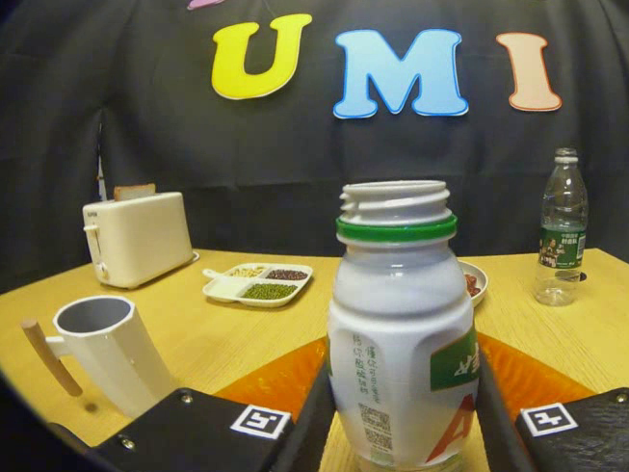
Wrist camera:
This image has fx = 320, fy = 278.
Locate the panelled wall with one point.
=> I can't spot any panelled wall.
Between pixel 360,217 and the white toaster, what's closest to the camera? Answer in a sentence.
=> Weighing pixel 360,217 against the white toaster for camera distance, the nearer is pixel 360,217.
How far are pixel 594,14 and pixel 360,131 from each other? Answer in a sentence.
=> The distance from pixel 594,14 to pixel 360,131 is 869 mm.
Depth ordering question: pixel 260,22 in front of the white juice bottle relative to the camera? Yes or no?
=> no
